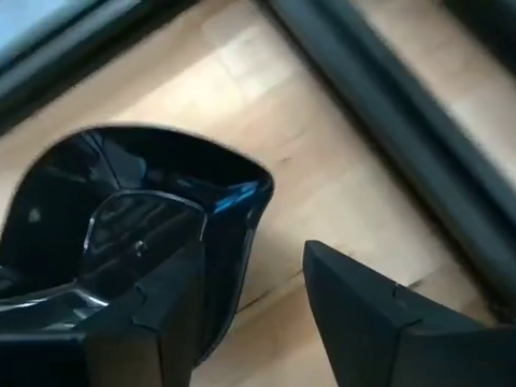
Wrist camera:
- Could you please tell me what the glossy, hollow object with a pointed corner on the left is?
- A shiny black bowl
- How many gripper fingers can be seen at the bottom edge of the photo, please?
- There are two gripper fingers.
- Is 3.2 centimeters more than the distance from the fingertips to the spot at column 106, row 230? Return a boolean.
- false
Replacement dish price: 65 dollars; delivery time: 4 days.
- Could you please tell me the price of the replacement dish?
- The replacement dish costs 65 dollars.
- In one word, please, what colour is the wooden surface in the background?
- Tan
